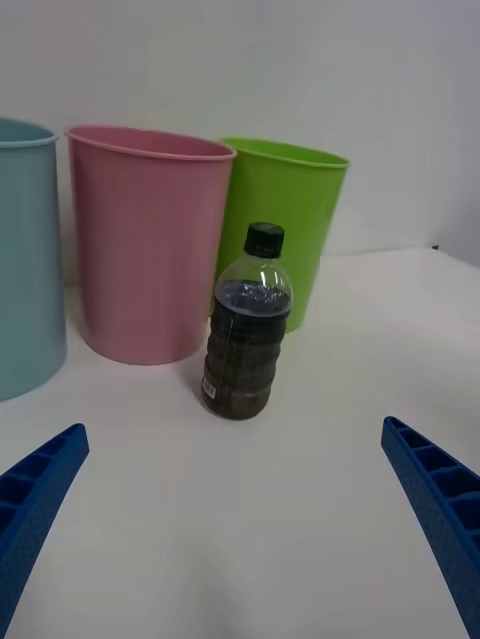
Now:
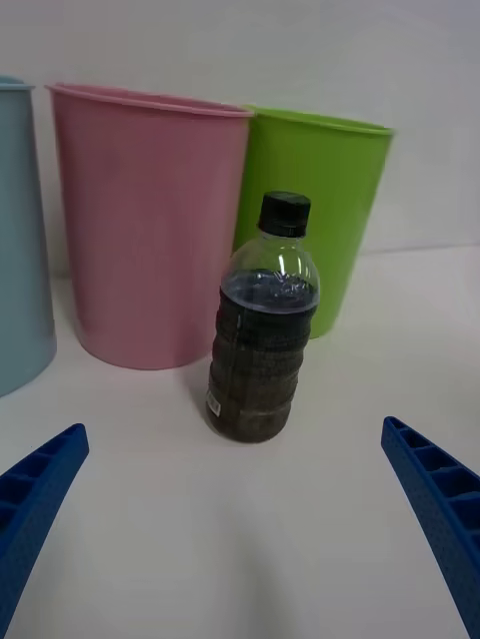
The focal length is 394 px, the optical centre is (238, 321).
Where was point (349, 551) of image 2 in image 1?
[319, 493]
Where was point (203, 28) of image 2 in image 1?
[185, 68]
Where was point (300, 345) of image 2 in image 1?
[278, 340]
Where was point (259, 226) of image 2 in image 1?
[245, 249]
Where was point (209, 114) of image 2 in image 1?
[202, 159]
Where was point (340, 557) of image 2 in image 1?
[313, 497]
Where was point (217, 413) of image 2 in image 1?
[212, 396]
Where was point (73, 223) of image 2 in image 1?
[86, 244]
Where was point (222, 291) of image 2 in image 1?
[217, 299]
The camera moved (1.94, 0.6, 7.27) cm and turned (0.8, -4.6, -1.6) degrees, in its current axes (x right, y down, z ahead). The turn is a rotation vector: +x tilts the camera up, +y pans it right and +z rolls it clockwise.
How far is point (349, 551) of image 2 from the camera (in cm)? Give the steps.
In image 1: (319, 493)
Lens distortion: small
With the camera's turn undone = (319, 493) rotated by (-0.8, 4.6, 1.6) degrees = (348, 506)
Shift in y = 506 - 551 = -45 px
Pixels from centre = 506 - 321 = 185 px
Depth = (focal length * move down - pixels from centre * move ahead) / shift = (394 * 0.6 - 185 * 7.27) / (-45) = (236.4 - 1344.95) / (-45) = -1108.55 / (-45) = 24.6 cm
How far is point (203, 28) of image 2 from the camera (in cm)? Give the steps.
In image 1: (185, 68)
Lens distortion: small
With the camera's turn undone = (185, 68) rotated by (-0.8, 4.6, 1.6) degrees = (224, 76)
Shift in y = 76 - 28 = 48 px
Pixels from centre = 76 - 321 = -245 px
Depth = (focal length * move down - pixels from centre * move ahead) / shift = (394 * 0.6 - (-245) * 7.27) / 48 = (236.4 - (-1781.15)) / 48 = 2017.55 / 48 = 42.0 cm
